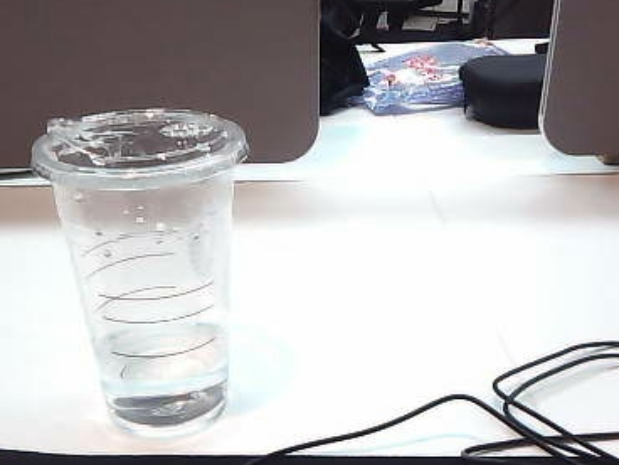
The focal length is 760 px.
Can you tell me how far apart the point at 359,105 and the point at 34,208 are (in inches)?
18.19

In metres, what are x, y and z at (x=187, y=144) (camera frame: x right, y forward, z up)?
(-0.054, 0.337, 0.039)

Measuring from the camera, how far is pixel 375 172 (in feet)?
2.497

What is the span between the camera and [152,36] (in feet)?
2.153

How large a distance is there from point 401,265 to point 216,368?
0.727 feet

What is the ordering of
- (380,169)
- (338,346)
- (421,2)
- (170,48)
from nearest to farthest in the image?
(338,346) < (170,48) < (380,169) < (421,2)

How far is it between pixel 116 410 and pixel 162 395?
0.099 ft

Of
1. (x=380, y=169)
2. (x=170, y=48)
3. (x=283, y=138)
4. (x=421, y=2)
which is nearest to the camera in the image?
(x=170, y=48)

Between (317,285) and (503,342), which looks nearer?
(503,342)

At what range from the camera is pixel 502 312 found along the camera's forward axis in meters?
0.497

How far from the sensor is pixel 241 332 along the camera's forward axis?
0.474 meters

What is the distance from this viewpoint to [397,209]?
66.8cm

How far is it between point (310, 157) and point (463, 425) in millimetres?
460

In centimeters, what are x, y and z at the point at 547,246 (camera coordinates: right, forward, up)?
(17.8, 59.4, -1.2)

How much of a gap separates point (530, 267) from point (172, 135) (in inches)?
12.31

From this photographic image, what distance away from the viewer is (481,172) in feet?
2.483

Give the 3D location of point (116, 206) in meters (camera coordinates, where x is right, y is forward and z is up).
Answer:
(-0.080, 0.316, 0.011)

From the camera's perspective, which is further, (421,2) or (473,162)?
(421,2)

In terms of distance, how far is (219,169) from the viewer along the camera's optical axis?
1.069ft

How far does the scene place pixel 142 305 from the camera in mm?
345

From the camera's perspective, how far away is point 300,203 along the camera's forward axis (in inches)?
26.92

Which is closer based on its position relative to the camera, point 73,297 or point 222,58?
point 73,297

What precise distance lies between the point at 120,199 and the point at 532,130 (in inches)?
26.02
